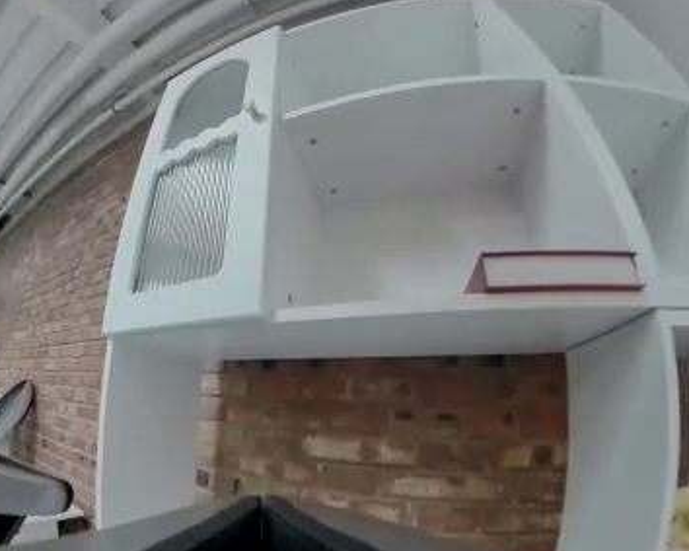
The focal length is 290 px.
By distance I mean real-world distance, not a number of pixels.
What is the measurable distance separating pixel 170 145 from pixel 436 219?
521 mm

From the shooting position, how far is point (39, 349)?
0.870 meters

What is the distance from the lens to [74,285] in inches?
36.90

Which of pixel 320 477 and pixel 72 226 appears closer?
pixel 320 477

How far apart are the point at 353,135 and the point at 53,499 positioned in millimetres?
567

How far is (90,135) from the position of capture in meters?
1.308

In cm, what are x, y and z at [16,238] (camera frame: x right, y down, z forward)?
(-244.1, -48.5, 144.5)

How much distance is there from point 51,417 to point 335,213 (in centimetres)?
131.2

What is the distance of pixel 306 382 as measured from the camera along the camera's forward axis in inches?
22.53

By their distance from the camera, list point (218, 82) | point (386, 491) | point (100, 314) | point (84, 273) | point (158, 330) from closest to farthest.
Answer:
point (158, 330) → point (386, 491) → point (218, 82) → point (100, 314) → point (84, 273)

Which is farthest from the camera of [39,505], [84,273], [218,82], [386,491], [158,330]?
[84,273]

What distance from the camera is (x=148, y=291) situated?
35.7 cm

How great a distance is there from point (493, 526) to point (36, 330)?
1881mm

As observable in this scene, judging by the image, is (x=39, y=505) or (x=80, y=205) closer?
(x=39, y=505)

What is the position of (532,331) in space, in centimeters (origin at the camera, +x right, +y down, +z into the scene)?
(23.7, 5.8, 35.5)

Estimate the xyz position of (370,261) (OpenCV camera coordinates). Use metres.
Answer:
(0.050, -0.026, 0.583)

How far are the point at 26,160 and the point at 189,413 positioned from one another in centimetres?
202.1

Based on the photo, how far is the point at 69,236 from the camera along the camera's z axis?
1.102 metres

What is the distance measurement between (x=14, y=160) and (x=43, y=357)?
62.14 inches

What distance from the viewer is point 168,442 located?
0.420 meters

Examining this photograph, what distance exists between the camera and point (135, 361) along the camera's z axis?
394 mm

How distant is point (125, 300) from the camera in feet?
1.190

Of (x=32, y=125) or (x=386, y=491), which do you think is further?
(x=32, y=125)
